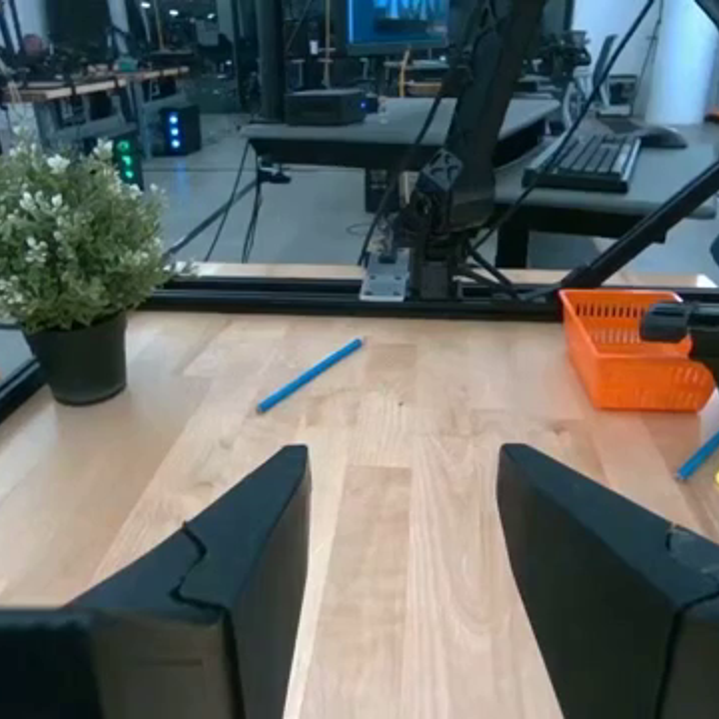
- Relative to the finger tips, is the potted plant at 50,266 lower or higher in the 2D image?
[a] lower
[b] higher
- b
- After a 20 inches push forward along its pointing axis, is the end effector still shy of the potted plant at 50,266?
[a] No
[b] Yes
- a
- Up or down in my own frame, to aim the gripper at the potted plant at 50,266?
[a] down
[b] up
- a
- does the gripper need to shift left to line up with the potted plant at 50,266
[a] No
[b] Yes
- b
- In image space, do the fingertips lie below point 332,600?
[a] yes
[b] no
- b
